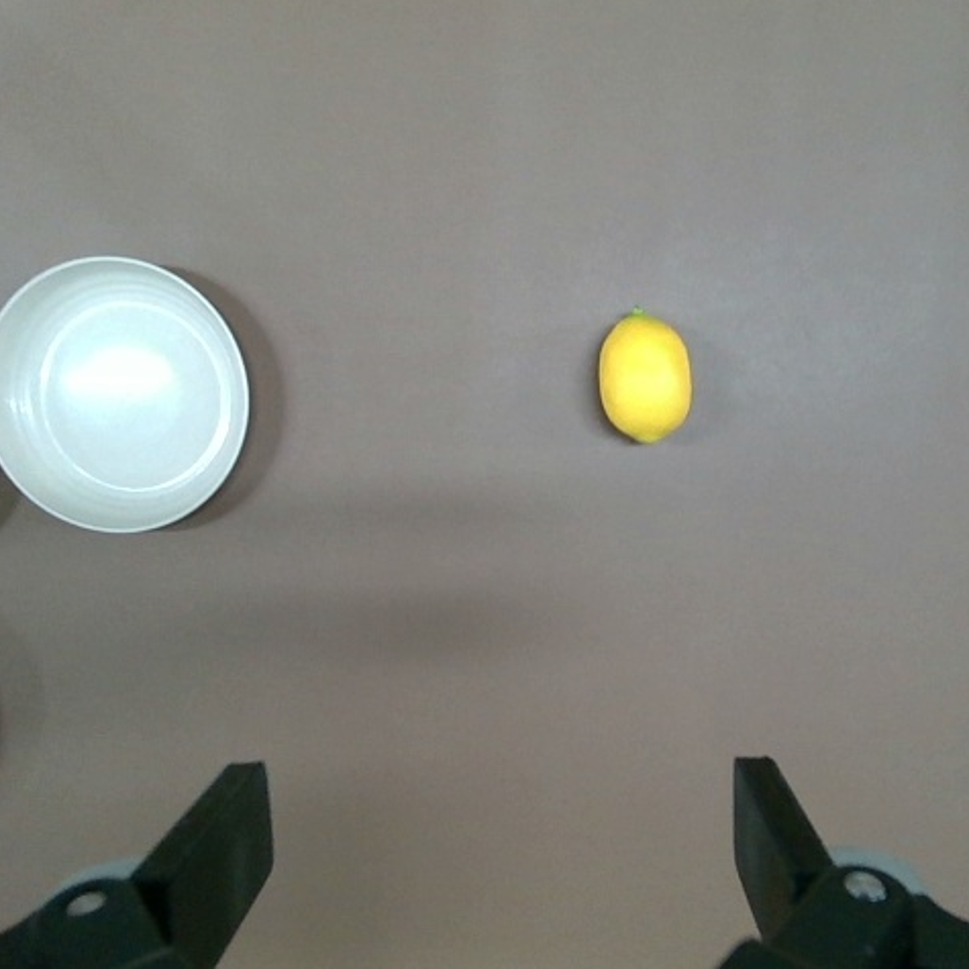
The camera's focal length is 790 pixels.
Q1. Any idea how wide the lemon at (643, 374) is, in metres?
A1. Roughly 0.062 m.

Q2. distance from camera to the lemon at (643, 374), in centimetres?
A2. 51.4 cm or so.

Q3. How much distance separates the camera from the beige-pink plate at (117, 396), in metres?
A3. The camera is 0.574 m from the beige-pink plate at (117, 396).

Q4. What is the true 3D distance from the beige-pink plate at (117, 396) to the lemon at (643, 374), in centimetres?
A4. About 38.3 cm, straight-line.

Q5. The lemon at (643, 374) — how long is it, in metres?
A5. Approximately 0.087 m.

